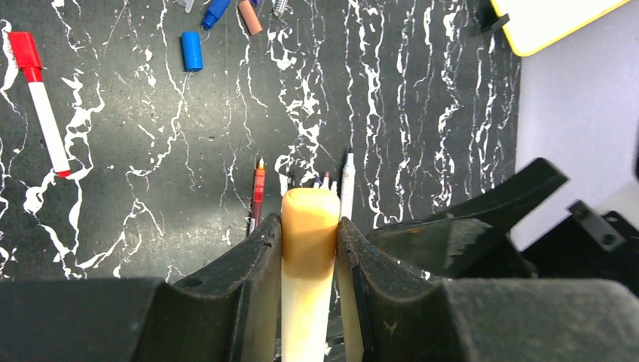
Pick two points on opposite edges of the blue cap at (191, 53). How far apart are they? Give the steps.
True span: about 3.3 cm
Endpoints: (188, 32), (195, 71)
Apparent span = sqrt((195 - 188)^2 + (71 - 32)^2) = 40 px
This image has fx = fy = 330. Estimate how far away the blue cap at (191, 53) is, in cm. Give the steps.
Depth = focal length * true span / apparent span = 330 * 3.3 / 40 = 27.2 cm
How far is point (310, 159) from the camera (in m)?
0.382
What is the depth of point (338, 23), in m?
0.386
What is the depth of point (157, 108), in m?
0.289
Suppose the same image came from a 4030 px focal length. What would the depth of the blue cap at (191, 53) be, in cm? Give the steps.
Depth = focal length * true span / apparent span = 4030 * 3.3 / 40 = 332.5 cm
